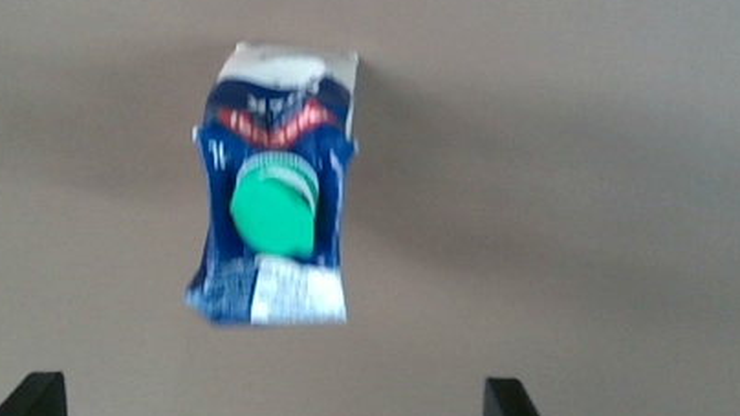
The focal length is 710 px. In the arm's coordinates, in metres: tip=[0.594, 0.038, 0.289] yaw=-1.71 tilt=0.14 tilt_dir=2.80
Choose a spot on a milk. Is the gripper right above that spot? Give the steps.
Milk: pixel (273, 187)
Going straight down, the gripper lands at: (302, 242)
Gap right in the image ≈ -0.010 m
Gap up in the image ≈ 0.020 m
Image right, in the arm's axes = (cos(yaw), sin(yaw)) = (cos(-1.71), sin(-1.71)) = (-0.139, -0.990)
Image up, in the arm's axes = (-sin(yaw), cos(yaw)) = (0.990, -0.139)
Move = gap right * image right + gap up * image up = -0.010 * (-0.139, -0.990) + 0.020 * (0.990, -0.139) = (0.021, 0.007) m
Goal = tip + move = (0.594, 0.038) + (0.021, 0.007) = (0.615, 0.045) m
Distance to move = sqrt(0.021^2 + 0.007^2) = 0.022 m
Lined up (within 0.02 m)? 0.022 >= 0.02, so no
